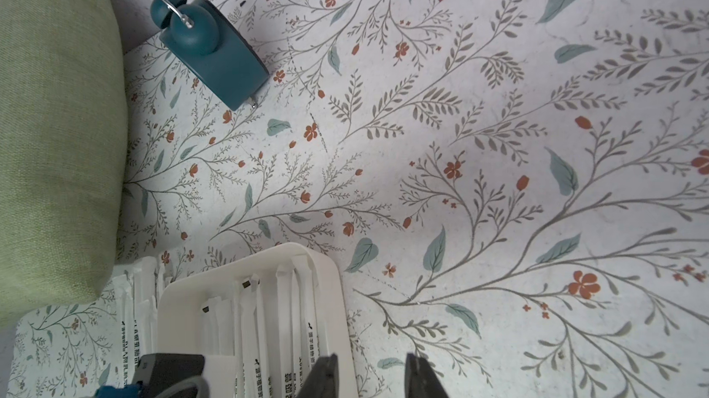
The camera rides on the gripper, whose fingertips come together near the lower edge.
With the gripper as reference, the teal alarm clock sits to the left.
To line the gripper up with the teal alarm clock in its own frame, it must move 9.4cm up.
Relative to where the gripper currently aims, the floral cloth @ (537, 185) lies 11.2cm right and 1.8cm up.
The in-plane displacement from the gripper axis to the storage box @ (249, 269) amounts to 11.4cm left and 7.2cm down.
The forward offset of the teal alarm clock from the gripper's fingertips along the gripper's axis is 22.7cm.
